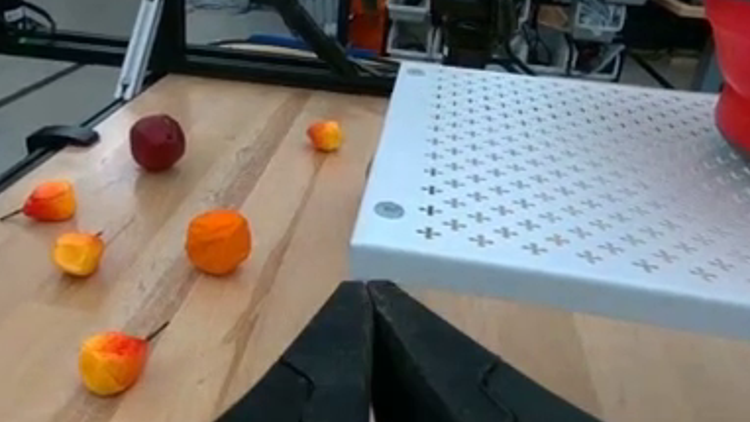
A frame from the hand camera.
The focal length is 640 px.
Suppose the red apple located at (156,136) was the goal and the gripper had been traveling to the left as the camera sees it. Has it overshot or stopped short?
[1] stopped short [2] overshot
[1]
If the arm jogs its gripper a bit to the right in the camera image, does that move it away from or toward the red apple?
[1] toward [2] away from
[2]
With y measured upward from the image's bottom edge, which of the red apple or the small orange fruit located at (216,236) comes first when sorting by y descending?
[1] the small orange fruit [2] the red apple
[2]
